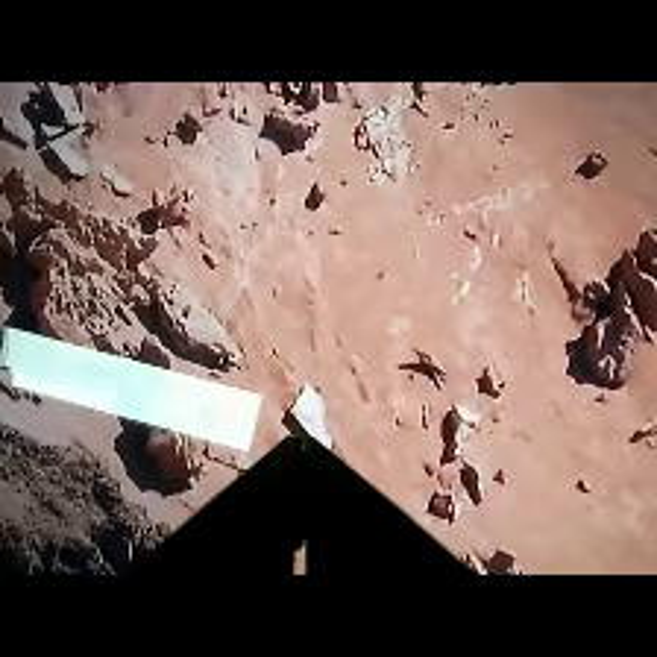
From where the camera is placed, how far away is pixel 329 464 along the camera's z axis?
14.5cm
